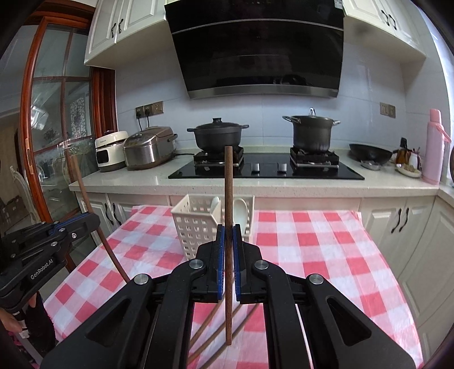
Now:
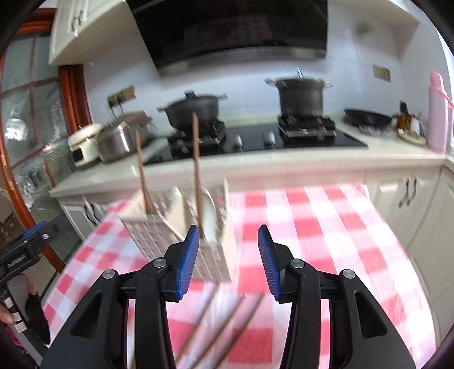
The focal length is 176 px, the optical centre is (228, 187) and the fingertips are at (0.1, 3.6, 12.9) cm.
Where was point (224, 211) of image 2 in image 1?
[249, 219]
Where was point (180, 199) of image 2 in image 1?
[219, 205]
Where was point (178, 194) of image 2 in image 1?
[218, 201]
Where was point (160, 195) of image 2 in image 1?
[200, 200]
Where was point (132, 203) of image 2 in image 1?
[180, 201]
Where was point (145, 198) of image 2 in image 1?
[189, 199]
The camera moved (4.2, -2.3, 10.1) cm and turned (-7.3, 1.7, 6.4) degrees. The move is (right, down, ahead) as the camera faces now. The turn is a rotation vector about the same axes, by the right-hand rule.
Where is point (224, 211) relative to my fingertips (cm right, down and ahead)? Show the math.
Match in image 1: (249, 219)
Lens distortion: small
With the camera's turn undone = (249, 219) rotated by (7.3, -1.7, -6.4) degrees = (246, 194)
Parallax in x = 246 - 224 = 22 px
Pixels from centre = 246 - 228 = 18 px
Depth = (focal length * move right - pixels from centre * move ahead) / parallax = (176 * 4.2 - 18 * 10.1) / 22 = (739.2 - 181.8) / 22 = 557.4 / 22 = 25.3 cm
Right of the camera = (x - centre x) * depth / focal length = (224 - 228) * 25.3 / 176 = -0.6 cm
Down from the camera = (y - centre y) * depth / focal length = (211 - 187) * 25.3 / 176 = 3.5 cm
Offset = (right, down, depth) - fingertips = (-0.6, 3.5, 25.3) - (0.1, 3.6, 12.9) = (-0.7, -0.1, 12.4) cm
Between the fingers? no
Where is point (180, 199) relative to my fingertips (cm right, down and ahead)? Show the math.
Match in image 1: (219, 205)
Lens distortion: small
With the camera's turn undone = (219, 205) rotated by (7.3, -1.7, -6.4) degrees = (215, 184)
Parallax in x = 215 - 180 = 35 px
Pixels from centre = 215 - 228 = -13 px
Depth = (focal length * move right - pixels from centre * move ahead) / parallax = (176 * 4.2 - (-13) * 10.1) / 35 = (739.2 - (-131.3)) / 35 = 870.5 / 35 = 24.9 cm
Right of the camera ≈ -7.0 cm
Down from the camera ≈ 1.7 cm
Offset = (right, down, depth) - fingertips = (-7.0, 1.7, 24.9) - (0.1, 3.6, 12.9) = (-7.1, -1.9, 12.0) cm
Between the fingers? no
